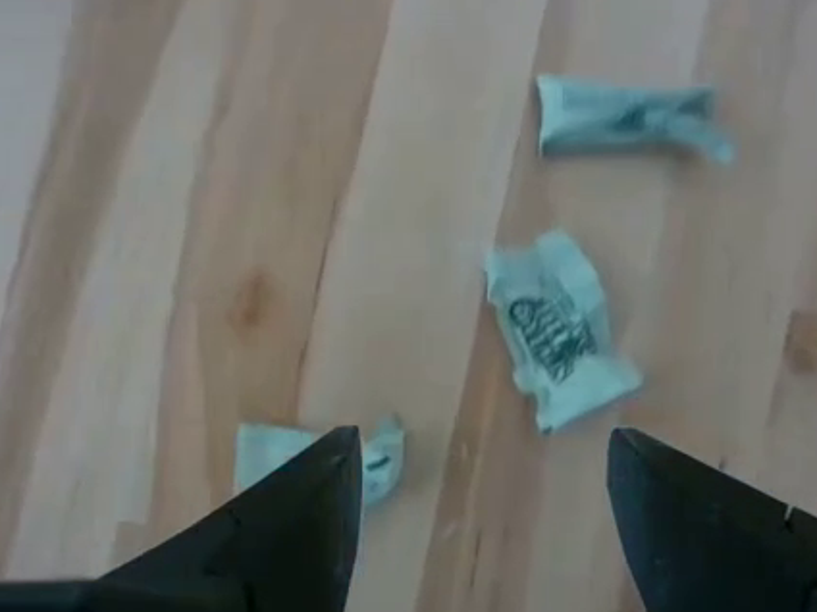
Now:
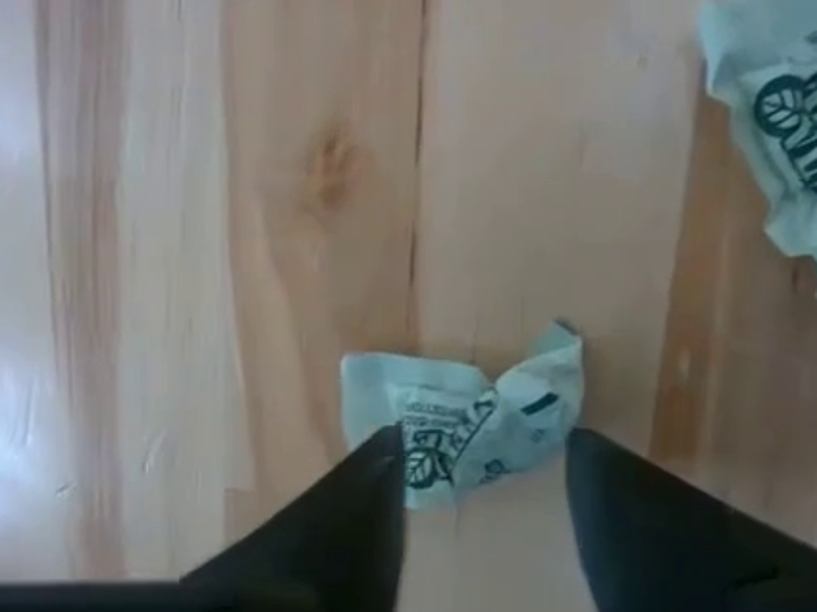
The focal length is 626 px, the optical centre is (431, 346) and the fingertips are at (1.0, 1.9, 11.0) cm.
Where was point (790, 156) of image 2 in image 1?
[526, 339]
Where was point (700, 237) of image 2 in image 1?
[478, 376]
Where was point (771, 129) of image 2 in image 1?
[517, 323]
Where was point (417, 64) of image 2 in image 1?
[323, 246]
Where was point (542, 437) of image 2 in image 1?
[376, 488]
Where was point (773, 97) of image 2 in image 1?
[519, 306]
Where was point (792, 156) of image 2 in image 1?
[527, 339]
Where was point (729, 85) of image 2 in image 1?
[497, 295]
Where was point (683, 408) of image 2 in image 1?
[459, 479]
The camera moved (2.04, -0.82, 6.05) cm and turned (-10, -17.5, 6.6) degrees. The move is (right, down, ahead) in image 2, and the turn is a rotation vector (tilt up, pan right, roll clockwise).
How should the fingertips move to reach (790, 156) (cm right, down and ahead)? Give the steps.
Same point in image 1: (526, 339)
Lens distortion: small
With the camera's turn undone = (526, 339) rotated by (10, 17.5, -6.6) degrees = (734, 197)
Shift in x = 734 − 790 = -56 px
Pixels from centre = 734 − 431 = 303 px
Depth = (focal length × move right − pixels from centre × move ahead) / shift = (626 × 2.04 − 303 × 6.05) / (-56) = (1277.04 − 1833.15) / (-56) = -556.11 / (-56) = 9.9 cm
Right of the camera = (x − centre x) × depth / focal length = (790 − 431) × 9.9 / 626 = 5.7 cm
Down from the camera = (y − centre y) × depth / focal length = (156 − 346) × 9.9 / 626 = -3.0 cm
From the fingertips = (right, down, depth) − fingertips = (5.7, -3.0, 9.9) − (1.0, 1.9, 11.0) = (4.7, -4.9, -1.1) cm
Between the fingers? no
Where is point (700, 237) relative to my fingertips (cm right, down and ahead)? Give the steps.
Same point in image 1: (478, 376)
Lens distortion: small
With the camera's turn undone = (478, 376) rotated by (10, 17.5, -6.6) degrees = (679, 246)
Shift in x = 679 − 700 = -21 px
Pixels from centre = 679 − 431 = 248 px
Depth = (focal length × move right − pixels from centre × move ahead) / shift = (626 × 2.04 − 248 × 6.05) / (-21) = (1277.04 − 1500.4) / (-21) = -223.36 / (-21) = 10.6 cm
Right of the camera = (x − centre x) × depth / focal length = (700 − 431) × 10.6 / 626 = 4.6 cm
Down from the camera = (y − centre y) × depth / focal length = (237 − 346) × 10.6 / 626 = -1.8 cm
From the fingertips = (right, down, depth) − fingertips = (4.6, -1.8, 10.6) − (1.0, 1.9, 11.0) = (3.6, -3.7, -0.4) cm
Between the fingers? no
